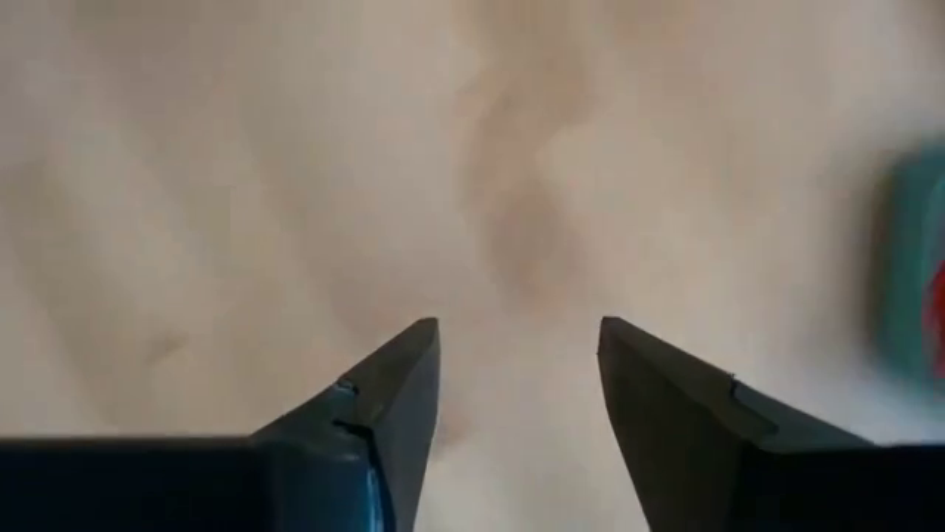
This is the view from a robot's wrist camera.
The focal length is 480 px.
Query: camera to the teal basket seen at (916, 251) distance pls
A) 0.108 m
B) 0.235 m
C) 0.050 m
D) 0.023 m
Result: B) 0.235 m
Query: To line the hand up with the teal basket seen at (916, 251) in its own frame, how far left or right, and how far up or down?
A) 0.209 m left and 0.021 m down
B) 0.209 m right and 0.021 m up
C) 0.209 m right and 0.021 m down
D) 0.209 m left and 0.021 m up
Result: C) 0.209 m right and 0.021 m down
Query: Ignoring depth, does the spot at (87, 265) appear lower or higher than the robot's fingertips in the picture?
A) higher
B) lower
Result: A) higher
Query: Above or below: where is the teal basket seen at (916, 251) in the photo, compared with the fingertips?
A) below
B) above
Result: B) above
